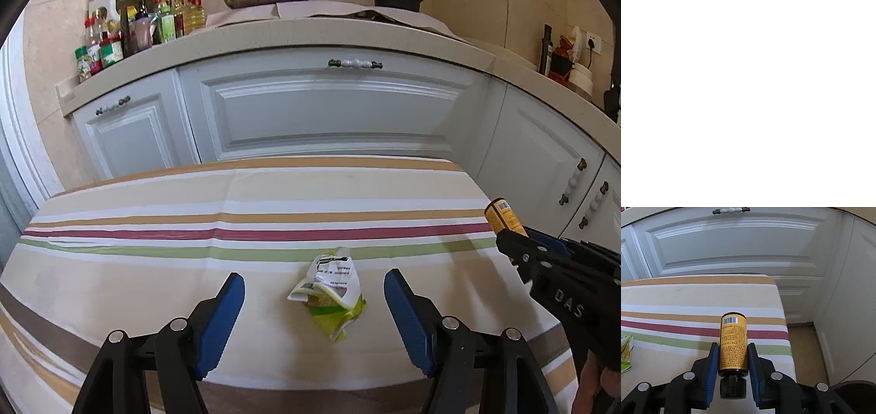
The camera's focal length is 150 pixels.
In the real scene, the wrapper @ 622,352 and the point at 761,255 are separated by 53.5 cm, point to point.
In the real scene, the point at 749,360 and the small orange bottle @ 733,343 are separated by 1.9 cm, point to point.
In the real scene, the point at 791,211 and the point at 765,312 are separated by 42.4 cm, point to point.
In the real scene, the point at 843,236 and the point at 713,336 are separated by 59.1 cm, point to point.
In this photo, of the point at 691,310 and the wrapper @ 622,352, the one closer to the camera is the wrapper @ 622,352.
From the viewpoint of this photo, the point at 843,236 is 44.9 cm away.
The scene depth at the small orange bottle @ 733,343 is 11.5 cm.
